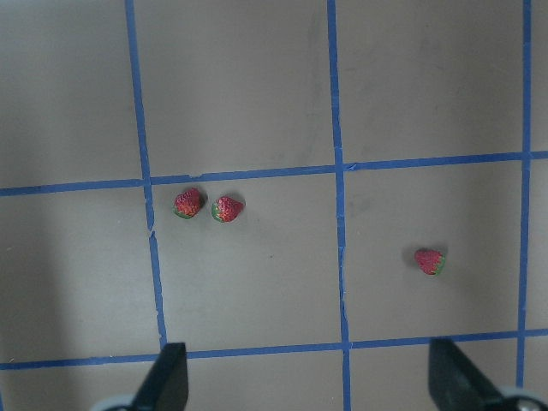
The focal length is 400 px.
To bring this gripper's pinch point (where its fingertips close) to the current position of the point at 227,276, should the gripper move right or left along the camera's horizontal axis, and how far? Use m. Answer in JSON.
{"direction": "left", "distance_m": 0.075}

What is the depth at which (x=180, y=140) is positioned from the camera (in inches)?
19.55

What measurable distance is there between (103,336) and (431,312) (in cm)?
44.0

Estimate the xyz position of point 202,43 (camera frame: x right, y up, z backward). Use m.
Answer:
(-0.088, 0.198, -0.481)

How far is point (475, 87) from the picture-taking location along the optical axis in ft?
1.60

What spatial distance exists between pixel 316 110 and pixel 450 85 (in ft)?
0.55

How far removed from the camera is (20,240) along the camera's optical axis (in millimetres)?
513

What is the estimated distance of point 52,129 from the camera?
19.47 inches

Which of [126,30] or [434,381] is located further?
[126,30]

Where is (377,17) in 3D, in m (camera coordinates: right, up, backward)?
(0.123, 0.228, -0.477)

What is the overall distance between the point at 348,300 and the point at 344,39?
32.9 cm

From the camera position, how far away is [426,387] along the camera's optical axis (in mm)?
541

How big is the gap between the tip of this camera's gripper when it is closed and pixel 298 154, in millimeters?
361

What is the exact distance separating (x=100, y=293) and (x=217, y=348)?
0.17m

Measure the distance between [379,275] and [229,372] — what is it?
24.0cm

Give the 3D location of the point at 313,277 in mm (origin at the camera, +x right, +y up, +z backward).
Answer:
(51, -93, -521)

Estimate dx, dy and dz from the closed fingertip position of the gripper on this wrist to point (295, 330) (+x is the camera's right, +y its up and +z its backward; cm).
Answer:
(1.5, -10.6, -37.0)

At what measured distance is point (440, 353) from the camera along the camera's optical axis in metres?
0.14

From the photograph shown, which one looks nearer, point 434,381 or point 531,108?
point 434,381

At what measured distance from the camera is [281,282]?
52.2cm

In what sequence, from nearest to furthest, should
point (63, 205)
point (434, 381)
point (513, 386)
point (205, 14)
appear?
point (434, 381) → point (205, 14) → point (63, 205) → point (513, 386)

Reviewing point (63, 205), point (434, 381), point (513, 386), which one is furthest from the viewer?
point (513, 386)

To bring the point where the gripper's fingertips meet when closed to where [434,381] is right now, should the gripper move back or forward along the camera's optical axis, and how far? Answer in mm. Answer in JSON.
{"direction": "back", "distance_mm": 20}

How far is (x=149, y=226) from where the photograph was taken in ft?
1.68

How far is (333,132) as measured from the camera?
0.50 m

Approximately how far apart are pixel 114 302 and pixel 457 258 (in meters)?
0.46
